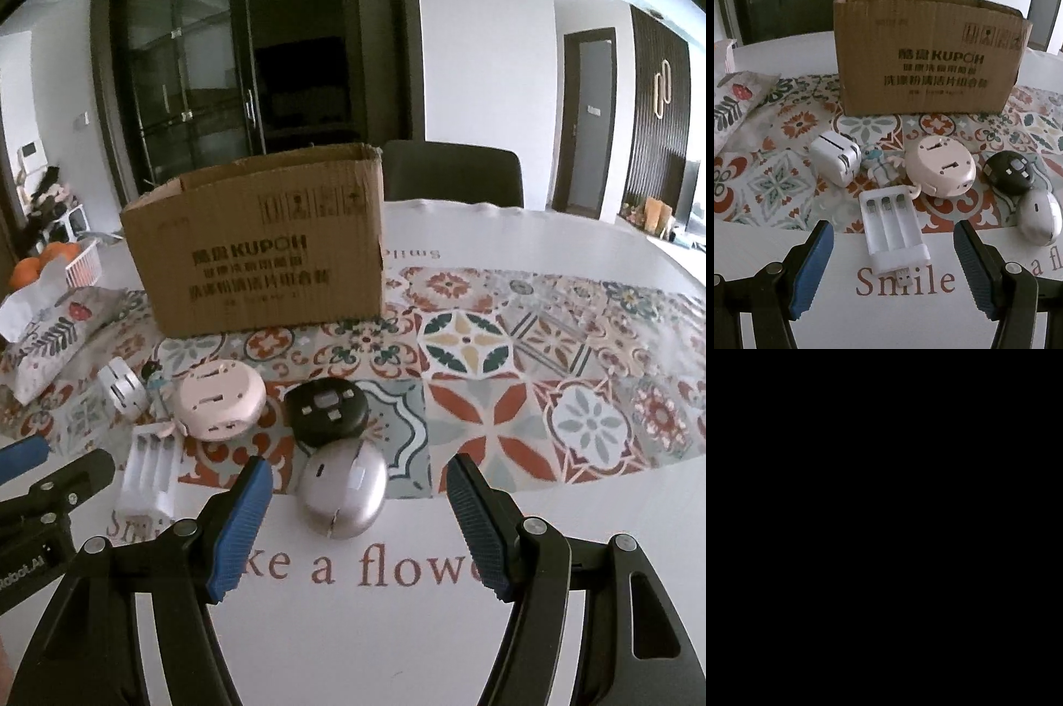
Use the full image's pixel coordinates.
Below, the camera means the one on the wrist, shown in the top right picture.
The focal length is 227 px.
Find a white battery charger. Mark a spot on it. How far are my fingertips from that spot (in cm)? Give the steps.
Where the fingertips would meet: at (893, 225), depth ≈ 13.1 cm
White battery charger: at (893, 233), depth ≈ 18.6 cm
Forward = object depth − fingertip depth = 18.6 − 13.1 = 5.5 cm
Right of the fingertips ≈ 0.1 cm
Down from the fingertips ≈ 2.1 cm
Distance = √(forward² + right² + down²) = √(5.5² + 0.1² + 2.1²) = 5.9 cm
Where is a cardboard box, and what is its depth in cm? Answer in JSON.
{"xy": [925, 63], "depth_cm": 23.2}
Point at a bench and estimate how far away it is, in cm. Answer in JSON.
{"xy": [859, 339], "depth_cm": 13.4}
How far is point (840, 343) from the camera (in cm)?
13.1
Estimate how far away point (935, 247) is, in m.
0.185
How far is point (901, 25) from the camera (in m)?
0.195
